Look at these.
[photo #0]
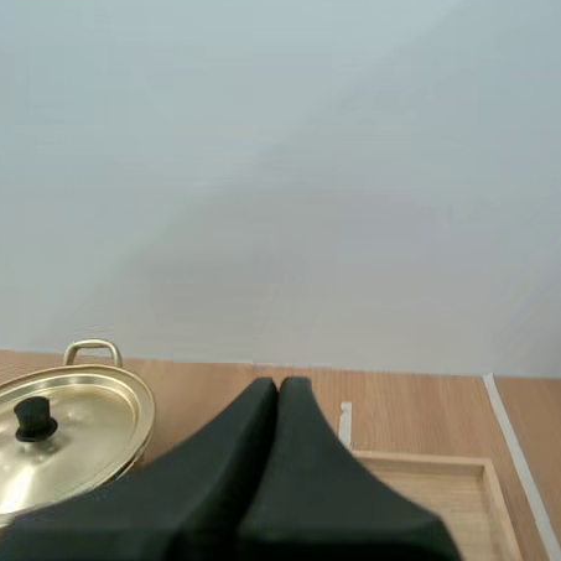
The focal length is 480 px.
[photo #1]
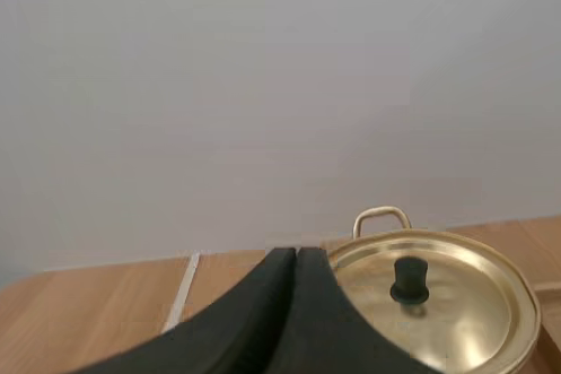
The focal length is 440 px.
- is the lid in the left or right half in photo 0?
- left
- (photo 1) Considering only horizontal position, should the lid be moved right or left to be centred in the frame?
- left
